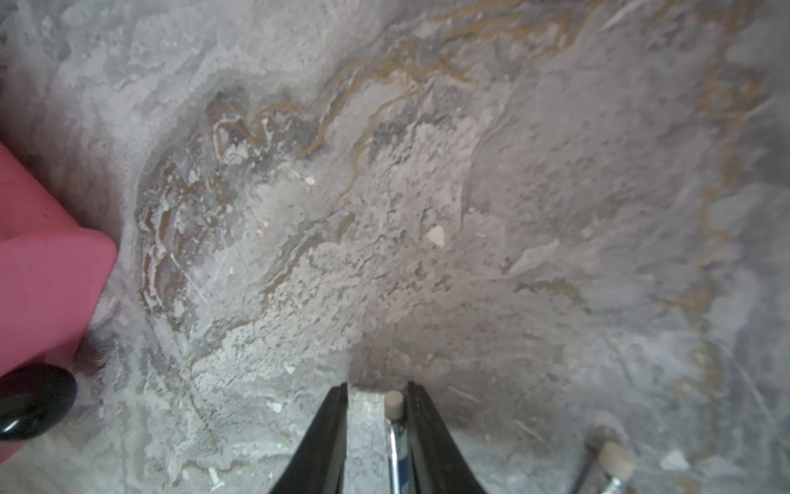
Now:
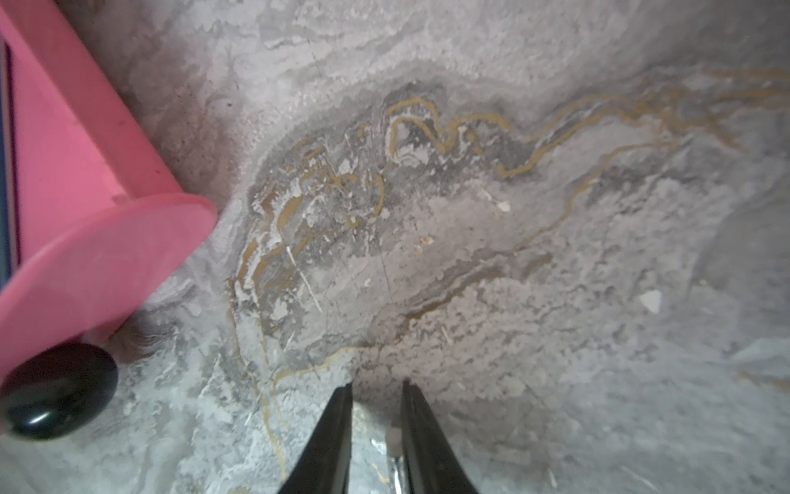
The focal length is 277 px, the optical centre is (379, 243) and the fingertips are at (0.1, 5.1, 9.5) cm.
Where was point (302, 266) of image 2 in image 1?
[184, 268]
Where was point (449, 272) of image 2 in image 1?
[285, 247]
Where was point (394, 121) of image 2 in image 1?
[216, 128]
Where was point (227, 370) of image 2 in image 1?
[157, 366]
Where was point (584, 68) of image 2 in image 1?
[339, 42]
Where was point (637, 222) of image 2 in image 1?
[409, 169]
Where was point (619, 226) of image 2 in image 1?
[396, 175]
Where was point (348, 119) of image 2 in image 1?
[184, 135]
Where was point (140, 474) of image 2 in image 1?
[122, 463]
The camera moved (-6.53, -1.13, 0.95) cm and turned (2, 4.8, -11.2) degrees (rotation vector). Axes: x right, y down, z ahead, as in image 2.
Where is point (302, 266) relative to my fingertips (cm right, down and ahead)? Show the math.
Same point in image 1: (184, 268)
Lens distortion: small
Corrected for the turn = (184, 268) rotated by (-2, -4.8, 11.2) degrees = (145, 236)
Parallax in x = 145 - 302 = -157 px
Pixels from centre = 145 - 379 = -234 px
Depth = (focal length * move right - pixels from centre * move ahead) / parallax = (277 * (-6.53) - (-234) * 0.95) / (-157) = (-1808.81 - (-222.3)) / (-157) = -1586.51 / (-157) = 10.1 cm
Right of the camera = (x - centre x) * depth / focal length = (302 - 379) * 10.1 / 277 = -2.8 cm
Down from the camera = (y - centre y) * depth / focal length = (266 - 243) * 10.1 / 277 = 0.8 cm
Offset = (right, down, depth) - fingertips = (-2.8, 0.8, 10.1) - (0.1, 5.1, 9.5) = (-2.9, -4.3, 0.6) cm
Between the fingers? no
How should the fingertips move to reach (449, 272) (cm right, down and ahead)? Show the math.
Same point in image 1: (285, 247)
Lens distortion: small
Corrected for the turn = (285, 247) rotated by (-2, -4.8, 11.2) degrees = (259, 236)
Parallax in x = 259 - 449 = -190 px
Pixels from centre = 259 - 379 = -120 px
Depth = (focal length * move right - pixels from centre * move ahead) / parallax = (277 * (-6.53) - (-120) * 0.95) / (-190) = (-1808.81 - (-114)) / (-190) = -1694.81 / (-190) = 8.9 cm
Right of the camera = (x - centre x) * depth / focal length = (449 - 379) * 8.9 / 277 = 2.2 cm
Down from the camera = (y - centre y) * depth / focal length = (272 - 243) * 8.9 / 277 = 0.9 cm
Offset = (right, down, depth) - fingertips = (2.2, 0.9, 8.9) - (0.1, 5.1, 9.5) = (2.1, -4.2, -0.6) cm
Between the fingers? no
